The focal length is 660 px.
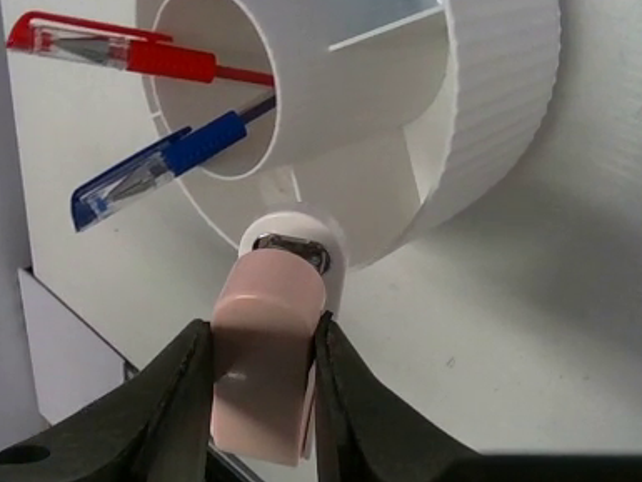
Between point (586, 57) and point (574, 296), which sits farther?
point (574, 296)

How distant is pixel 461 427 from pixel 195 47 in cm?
23.7

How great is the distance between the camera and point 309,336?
13.3cm

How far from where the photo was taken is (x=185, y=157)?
8.49 inches

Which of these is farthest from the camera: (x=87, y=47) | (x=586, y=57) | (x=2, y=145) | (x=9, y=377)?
(x=9, y=377)

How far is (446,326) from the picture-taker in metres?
0.33

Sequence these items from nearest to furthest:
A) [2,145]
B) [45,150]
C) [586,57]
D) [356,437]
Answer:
1. [356,437]
2. [586,57]
3. [45,150]
4. [2,145]

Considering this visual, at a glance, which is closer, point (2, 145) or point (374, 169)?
point (374, 169)

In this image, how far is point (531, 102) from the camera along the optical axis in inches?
8.66

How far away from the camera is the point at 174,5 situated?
209 mm

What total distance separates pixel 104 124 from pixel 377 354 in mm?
270

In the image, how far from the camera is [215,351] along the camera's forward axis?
13.8 cm

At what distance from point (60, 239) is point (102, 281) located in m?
0.07

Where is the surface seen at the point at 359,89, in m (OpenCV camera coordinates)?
(0.012, -0.049, 0.214)

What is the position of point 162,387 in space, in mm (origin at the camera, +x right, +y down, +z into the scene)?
(-25, 23, 100)

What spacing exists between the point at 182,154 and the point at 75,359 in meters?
0.52

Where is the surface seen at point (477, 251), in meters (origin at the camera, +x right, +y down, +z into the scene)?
(0.072, 0.005, 0.304)

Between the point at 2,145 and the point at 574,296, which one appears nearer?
the point at 574,296

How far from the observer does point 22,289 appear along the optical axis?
701 mm

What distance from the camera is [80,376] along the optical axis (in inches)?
26.44

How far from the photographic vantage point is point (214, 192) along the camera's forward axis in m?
0.27

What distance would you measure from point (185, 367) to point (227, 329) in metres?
0.02
